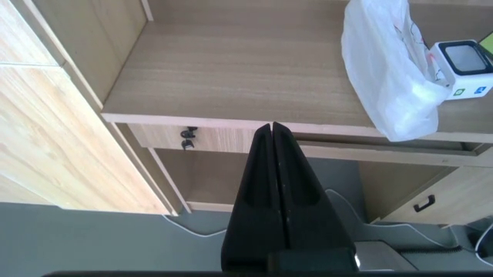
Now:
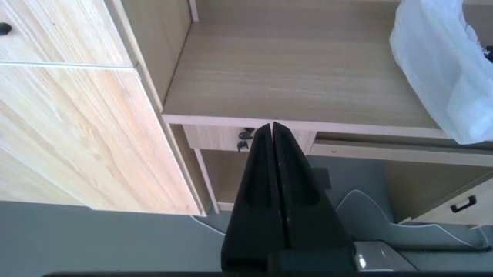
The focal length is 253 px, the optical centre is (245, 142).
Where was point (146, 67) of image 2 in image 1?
[76, 65]
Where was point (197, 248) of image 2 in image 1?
[168, 247]
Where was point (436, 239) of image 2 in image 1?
[407, 239]
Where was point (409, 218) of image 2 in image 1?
[378, 217]
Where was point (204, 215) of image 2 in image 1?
[175, 214]
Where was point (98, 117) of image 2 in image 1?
[40, 116]
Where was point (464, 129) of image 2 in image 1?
[391, 126]
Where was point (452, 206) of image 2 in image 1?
[415, 206]
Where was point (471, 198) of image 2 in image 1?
[430, 197]
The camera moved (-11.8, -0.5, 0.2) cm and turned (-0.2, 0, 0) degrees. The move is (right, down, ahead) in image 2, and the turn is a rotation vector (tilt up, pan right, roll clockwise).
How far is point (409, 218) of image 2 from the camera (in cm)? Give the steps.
In image 1: (378, 217)
Lens distortion: small
Without the rotation = (378, 217) rotated by (0.2, 0, 0) degrees = (378, 216)
Shift in x = 378 − 409 = -31 px
Pixels from centre = 378 − 245 = 133 px
Depth = (focal length × move right − pixels from centre × move ahead) ÷ shift = (253 × (-11.8) − 133 × 0.2) ÷ (-31) = (-2985.4 − 26.6) ÷ (-31) = -3012 ÷ (-31) = 97.2 cm
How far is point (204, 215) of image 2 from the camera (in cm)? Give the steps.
In image 1: (175, 214)
Lens distortion: small
Without the rotation = (175, 214) rotated by (0.2, 0, 0) degrees = (175, 213)
Shift in x = 175 − 204 = -29 px
Pixels from centre = 175 − 245 = -70 px
Depth = (focal length × move right − pixels from centre × move ahead) ÷ shift = (253 × (-11.8) − (-70) × 0.2) ÷ (-29) = (-2985.4 − (-14)) ÷ (-29) = -2971.4 ÷ (-29) = 102.5 cm
